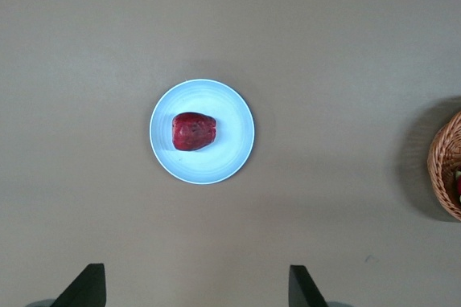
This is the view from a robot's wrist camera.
Q1. What would you say the width of the apple seen at (194,130) is?
A1. About 3.1 in

Q2. Depth of the apple seen at (194,130) from the viewer?
A2. About 21.6 in

Q3. Distance from the apple seen at (194,130) to the blue plate seen at (230,150)?
A3. About 3.8 in

Q4. Depth reading at the blue plate seen at (230,150)?
A4. About 24.1 in

